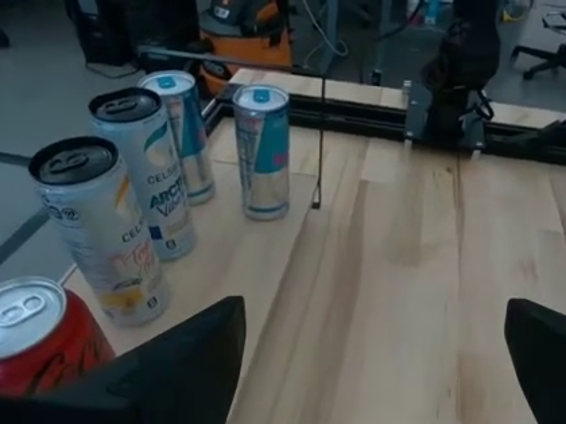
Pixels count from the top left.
Input: Suppose you stand behind the camera facing the same way. Which shoulder, left or right, is the silver can at (x=131, y=119) closer to?
Output: Left
Input: Scanning the photo from the right edge inward, does the silver can at (x=131, y=119) show up later than the Red Bull can at (x=259, y=102)?
Output: Yes
